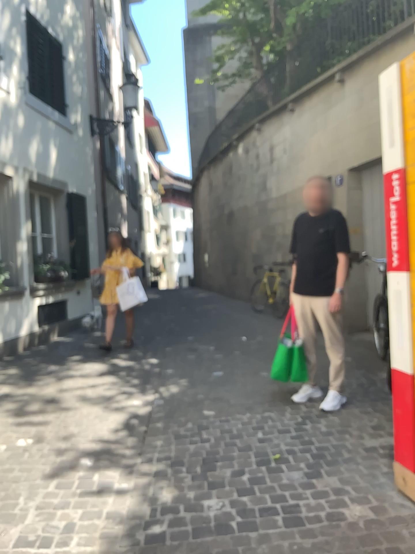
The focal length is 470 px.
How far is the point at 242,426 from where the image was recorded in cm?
347

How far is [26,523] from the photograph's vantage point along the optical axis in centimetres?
232

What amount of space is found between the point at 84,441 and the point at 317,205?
99.6 inches

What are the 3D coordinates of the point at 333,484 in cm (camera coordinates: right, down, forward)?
(68, 114, 255)

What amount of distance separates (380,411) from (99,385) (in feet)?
8.98

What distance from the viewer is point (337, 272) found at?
3.75 metres

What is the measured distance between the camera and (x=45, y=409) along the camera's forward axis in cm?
408

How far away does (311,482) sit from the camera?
2592 mm

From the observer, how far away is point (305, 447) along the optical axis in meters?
3.03

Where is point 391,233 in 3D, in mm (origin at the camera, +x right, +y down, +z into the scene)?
(904, -206, 2316)

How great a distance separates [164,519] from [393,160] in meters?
2.09

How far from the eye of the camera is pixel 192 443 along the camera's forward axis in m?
3.22

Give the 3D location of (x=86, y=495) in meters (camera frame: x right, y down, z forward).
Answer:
(-0.68, 1.22, 2.60)

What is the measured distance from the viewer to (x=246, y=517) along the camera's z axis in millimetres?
2305

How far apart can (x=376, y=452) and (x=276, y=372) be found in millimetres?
1301

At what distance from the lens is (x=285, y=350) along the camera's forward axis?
4.14 meters

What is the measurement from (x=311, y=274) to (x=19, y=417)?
8.71ft
